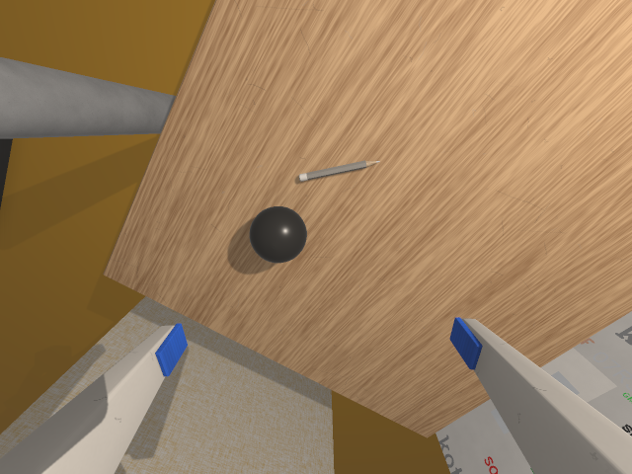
Q1. So how far is the ball @ x=277, y=234 from the surface at x=350, y=375? Round it. Use a full sentence.
A1. A string stretched from the ball @ x=277, y=234 to the surface at x=350, y=375 would measure 12 inches.

Q2. Distance of the ball @ x=277, y=234 from camera < 21 inches?
A2. Yep

Q3. Who is nearer to the camera, the pencil @ x=336, y=170 or the surface at x=350, y=375? Use a full sentence.
A3. From the camera's viewpoint, the closer of the pencil @ x=336, y=170 and the surface at x=350, y=375 is the pencil @ x=336, y=170.

